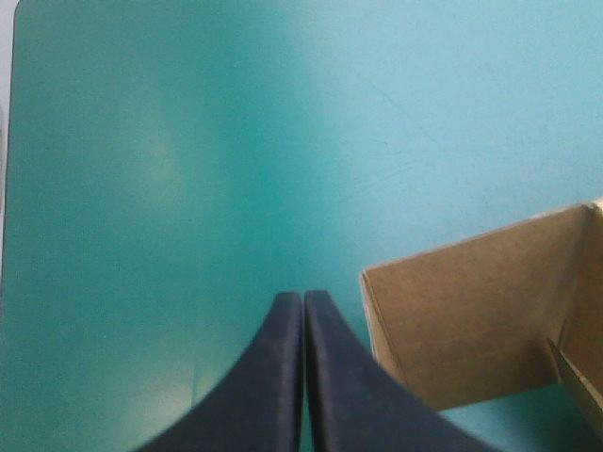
Prompt: Could you estimate how far the spot at (522, 410) is from the camera (inches)? Tell me briefly.
Response: The camera is 13.8 inches from the spot at (522, 410).

Prompt: For this image, determine the depth of the spot at (342, 91). Report lengths in inches. Tell me briefly.
Response: Maybe 18.4 inches.

Prompt: Need depth of the spot at (57, 382) from the camera. Report lengths in inches. Tell me briefly.
Response: Its depth is about 16.6 inches.

Prompt: how far away is the spot at (293, 422) from the camera in this shot
Report lengths in inches. Tell me briefly.
Response: Estimated at 2.9 inches.

Prompt: I'd like to know which is nearer the camera: the spot at (177, 389) or the spot at (121, 62). Tell me briefly.
Response: That would be the spot at (177, 389).

Prompt: Not the pixel distance, the real one: how far is the spot at (121, 62) from the spot at (293, 422) (inches)? Tell me briefly.
Response: Around 20.8 inches.

Prompt: At what distance from the camera does the spot at (32, 67) appear (inches)? Tell me briefly.
Response: Close to 21.4 inches.

Prompt: Determine the distance from the spot at (342, 91) to the spot at (32, 67). Report lengths in inches. Tell me briefly.
Response: roughly 14.3 inches

